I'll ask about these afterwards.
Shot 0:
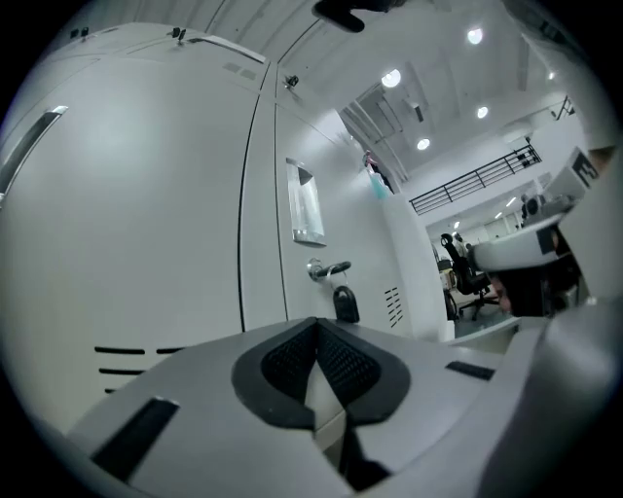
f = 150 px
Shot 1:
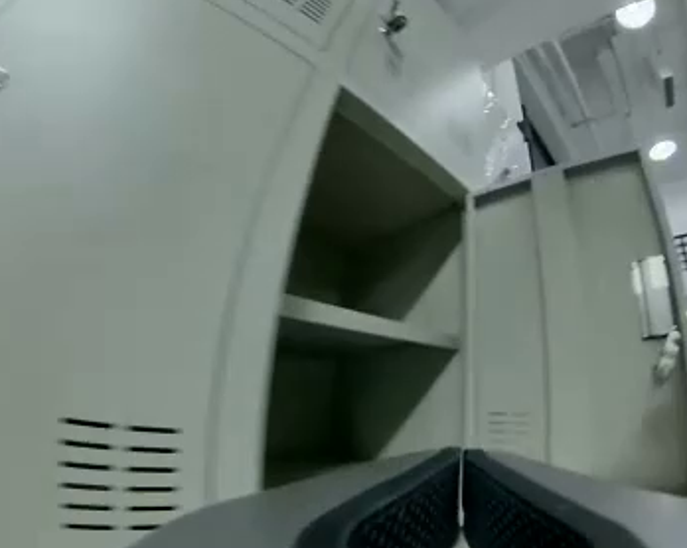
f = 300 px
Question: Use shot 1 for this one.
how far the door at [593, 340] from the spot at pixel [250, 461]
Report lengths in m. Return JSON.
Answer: {"answer_m": 0.329}

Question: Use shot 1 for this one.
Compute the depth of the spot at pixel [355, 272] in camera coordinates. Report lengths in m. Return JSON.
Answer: {"answer_m": 0.662}

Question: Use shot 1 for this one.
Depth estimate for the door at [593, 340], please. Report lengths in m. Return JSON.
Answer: {"answer_m": 0.230}

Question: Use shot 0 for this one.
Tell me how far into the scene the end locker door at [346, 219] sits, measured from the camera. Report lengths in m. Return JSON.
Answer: {"answer_m": 0.190}

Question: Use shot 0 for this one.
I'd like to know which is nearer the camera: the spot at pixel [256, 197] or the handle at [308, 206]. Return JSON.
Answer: {"answer": "spot at pixel [256, 197]"}

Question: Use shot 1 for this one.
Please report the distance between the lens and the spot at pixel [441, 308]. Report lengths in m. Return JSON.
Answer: {"answer_m": 0.435}

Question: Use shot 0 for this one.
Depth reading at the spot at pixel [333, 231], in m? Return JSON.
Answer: {"answer_m": 0.162}

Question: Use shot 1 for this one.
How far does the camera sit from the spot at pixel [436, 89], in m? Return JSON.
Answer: {"answer_m": 0.425}

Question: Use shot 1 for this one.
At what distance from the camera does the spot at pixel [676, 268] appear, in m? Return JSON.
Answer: {"answer_m": 0.173}

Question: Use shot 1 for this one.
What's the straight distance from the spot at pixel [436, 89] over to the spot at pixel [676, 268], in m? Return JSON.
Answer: {"answer_m": 0.423}

